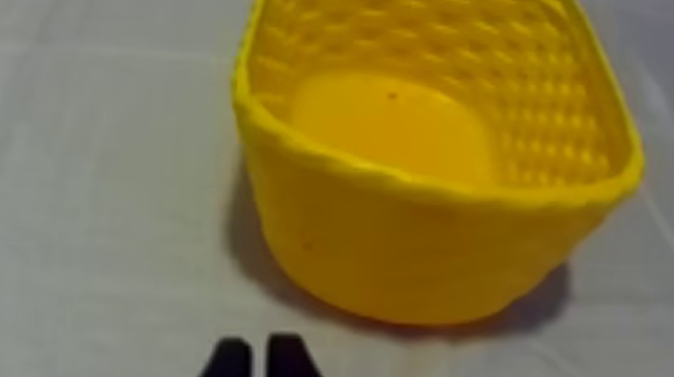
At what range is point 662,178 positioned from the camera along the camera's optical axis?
1.476 feet

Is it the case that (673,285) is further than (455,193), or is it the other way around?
(673,285)

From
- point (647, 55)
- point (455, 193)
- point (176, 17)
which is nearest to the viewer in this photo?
point (455, 193)

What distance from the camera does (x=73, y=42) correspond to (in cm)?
42.0

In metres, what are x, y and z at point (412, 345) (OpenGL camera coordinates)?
(0.035, -0.072, -0.316)

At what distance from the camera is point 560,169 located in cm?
35.2

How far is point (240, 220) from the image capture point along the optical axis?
0.347 m

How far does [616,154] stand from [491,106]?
0.141 meters

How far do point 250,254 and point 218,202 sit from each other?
37 millimetres

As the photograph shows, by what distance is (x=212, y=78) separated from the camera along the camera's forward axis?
420mm

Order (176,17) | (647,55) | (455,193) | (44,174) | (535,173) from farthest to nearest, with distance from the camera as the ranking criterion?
1. (647,55)
2. (176,17)
3. (535,173)
4. (44,174)
5. (455,193)

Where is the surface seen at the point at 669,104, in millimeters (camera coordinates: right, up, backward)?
(270, 68, -523)

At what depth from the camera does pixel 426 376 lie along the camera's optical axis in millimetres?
306

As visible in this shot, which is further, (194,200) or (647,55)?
(647,55)

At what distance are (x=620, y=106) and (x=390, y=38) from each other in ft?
0.567

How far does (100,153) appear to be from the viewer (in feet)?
1.178

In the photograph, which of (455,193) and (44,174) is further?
(44,174)

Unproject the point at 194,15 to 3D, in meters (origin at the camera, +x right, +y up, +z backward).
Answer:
(-0.096, 0.119, -0.466)

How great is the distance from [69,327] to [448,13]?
28.8 cm

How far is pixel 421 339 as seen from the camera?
0.320 meters

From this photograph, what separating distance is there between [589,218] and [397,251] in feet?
0.254

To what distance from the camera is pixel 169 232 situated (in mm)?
332

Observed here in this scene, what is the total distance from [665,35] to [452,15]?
310 millimetres
